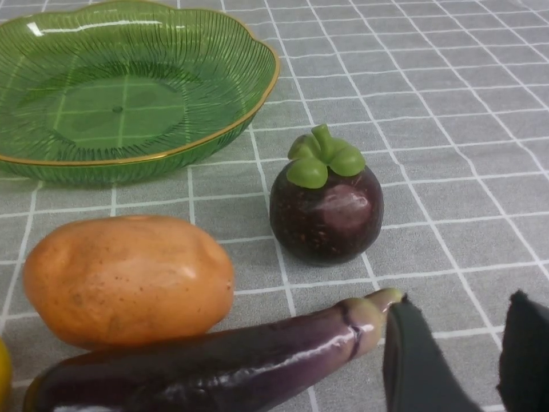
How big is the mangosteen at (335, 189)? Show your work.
True size: about 6.2 cm
Opposite edges: (289, 251), (362, 154)
Size in pixels = sqrt((362 - 289)^2 + (251 - 154)^2) = 121 px
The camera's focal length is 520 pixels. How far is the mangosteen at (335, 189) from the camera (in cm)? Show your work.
Distance from the camera = focal length * true size / size in pixels = 520 * 6.2 / 121 = 26.6 cm
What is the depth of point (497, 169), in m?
0.356
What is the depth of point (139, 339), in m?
0.206
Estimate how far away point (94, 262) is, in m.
0.204
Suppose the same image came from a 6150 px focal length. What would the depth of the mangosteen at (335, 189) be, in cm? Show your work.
Distance from the camera = focal length * true size / size in pixels = 6150 * 6.2 / 121 = 315.1 cm
